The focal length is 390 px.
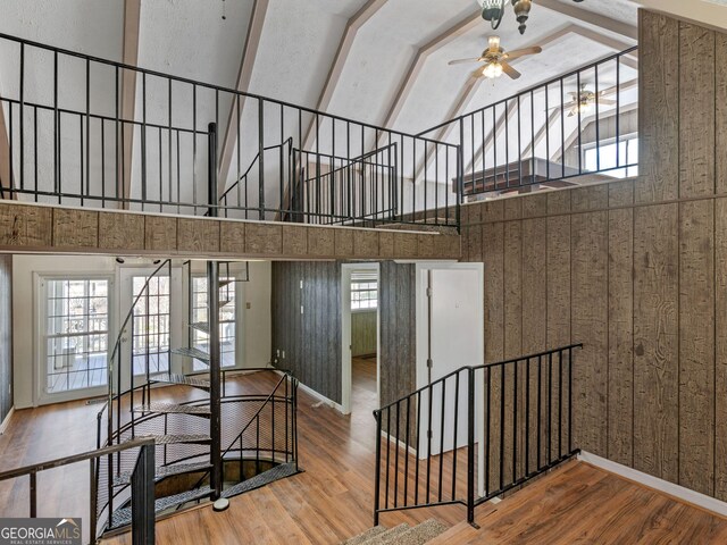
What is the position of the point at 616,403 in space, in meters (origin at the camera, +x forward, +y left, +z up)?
(2.70, -1.74, -0.90)

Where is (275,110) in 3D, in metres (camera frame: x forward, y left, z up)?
(5.38, 1.21, 2.22)

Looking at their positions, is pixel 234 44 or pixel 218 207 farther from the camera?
pixel 234 44

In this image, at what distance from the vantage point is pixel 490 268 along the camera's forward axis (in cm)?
350

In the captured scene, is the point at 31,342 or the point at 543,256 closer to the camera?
the point at 543,256

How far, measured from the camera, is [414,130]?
6605mm

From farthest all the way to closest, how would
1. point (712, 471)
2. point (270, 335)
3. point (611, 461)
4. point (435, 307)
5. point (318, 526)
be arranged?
point (270, 335) → point (435, 307) → point (318, 526) → point (611, 461) → point (712, 471)

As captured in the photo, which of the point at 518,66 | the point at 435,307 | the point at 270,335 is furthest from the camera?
the point at 270,335

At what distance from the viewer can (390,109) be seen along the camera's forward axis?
6023 mm

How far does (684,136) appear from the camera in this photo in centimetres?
242

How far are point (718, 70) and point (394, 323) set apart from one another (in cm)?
347

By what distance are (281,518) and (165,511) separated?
38.5 inches

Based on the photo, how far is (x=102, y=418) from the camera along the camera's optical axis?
575 cm

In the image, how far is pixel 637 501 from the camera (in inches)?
92.7

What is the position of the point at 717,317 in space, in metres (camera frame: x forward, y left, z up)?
(2.28, -2.06, -0.26)

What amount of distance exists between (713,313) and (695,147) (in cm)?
101

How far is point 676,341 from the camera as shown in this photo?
96.0 inches

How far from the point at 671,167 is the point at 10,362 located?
8.16 meters

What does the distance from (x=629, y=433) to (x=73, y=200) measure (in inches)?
287

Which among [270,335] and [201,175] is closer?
[201,175]

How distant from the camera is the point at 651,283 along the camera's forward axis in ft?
8.34

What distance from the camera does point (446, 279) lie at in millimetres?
4355

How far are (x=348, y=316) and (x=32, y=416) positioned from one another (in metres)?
4.85
